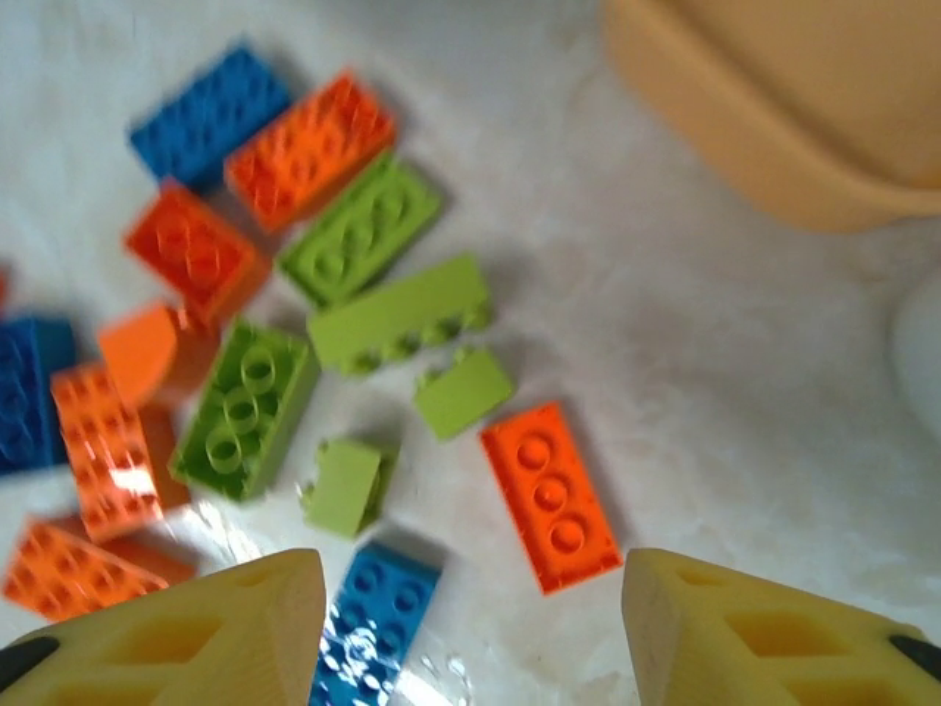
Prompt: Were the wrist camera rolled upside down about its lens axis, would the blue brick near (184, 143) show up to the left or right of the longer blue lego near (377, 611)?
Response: Right

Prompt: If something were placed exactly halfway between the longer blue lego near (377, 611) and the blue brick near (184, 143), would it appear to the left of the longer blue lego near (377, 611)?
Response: Yes

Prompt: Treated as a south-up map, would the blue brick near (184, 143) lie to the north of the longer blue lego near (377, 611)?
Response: No

